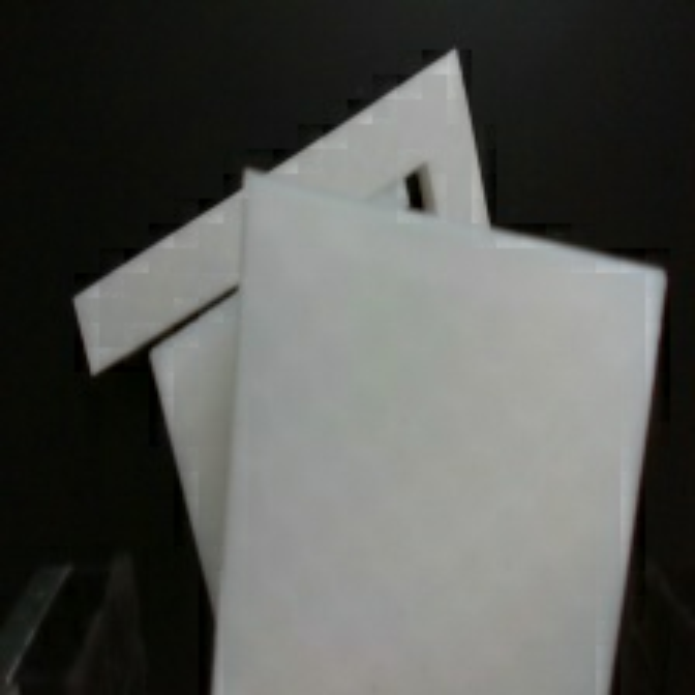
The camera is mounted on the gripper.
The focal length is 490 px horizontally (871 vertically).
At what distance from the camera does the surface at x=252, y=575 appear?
7.4 cm

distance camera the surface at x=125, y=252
23.5 cm

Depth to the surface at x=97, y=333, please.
20.8 cm

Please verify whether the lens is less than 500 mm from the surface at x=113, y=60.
yes

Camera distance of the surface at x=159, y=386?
10.2 cm

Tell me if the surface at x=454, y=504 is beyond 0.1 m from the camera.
no

